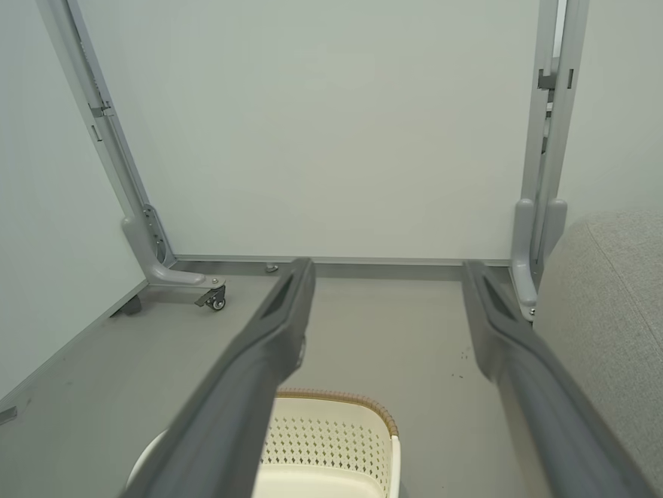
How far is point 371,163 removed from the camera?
0.824 m

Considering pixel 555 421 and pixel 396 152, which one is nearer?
pixel 555 421

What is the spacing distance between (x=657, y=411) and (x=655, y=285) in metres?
0.133

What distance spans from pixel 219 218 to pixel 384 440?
2.388 feet

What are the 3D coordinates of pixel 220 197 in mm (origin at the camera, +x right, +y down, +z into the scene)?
(-282, -133, 979)

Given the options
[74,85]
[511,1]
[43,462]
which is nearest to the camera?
[511,1]

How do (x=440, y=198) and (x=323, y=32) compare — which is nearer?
(x=323, y=32)

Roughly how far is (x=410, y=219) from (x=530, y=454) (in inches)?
32.47

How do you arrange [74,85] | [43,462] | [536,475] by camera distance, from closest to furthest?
[536,475] → [43,462] → [74,85]

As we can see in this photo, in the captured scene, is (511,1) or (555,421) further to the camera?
(511,1)

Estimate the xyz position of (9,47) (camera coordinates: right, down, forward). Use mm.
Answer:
(-567, -356, 677)

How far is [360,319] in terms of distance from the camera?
85.9cm

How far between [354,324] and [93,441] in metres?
0.525

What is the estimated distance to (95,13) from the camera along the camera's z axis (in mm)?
823

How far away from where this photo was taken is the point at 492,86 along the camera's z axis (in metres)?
0.681

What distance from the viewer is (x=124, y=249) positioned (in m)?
0.937

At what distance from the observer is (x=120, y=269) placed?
92.7 cm

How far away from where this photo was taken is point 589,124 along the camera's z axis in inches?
25.89

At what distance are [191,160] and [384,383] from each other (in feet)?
2.282

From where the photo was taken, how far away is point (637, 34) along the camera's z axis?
22.30 inches

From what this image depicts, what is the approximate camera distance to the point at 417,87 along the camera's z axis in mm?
722

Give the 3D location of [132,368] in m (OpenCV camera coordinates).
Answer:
(-0.429, 0.259, 0.851)
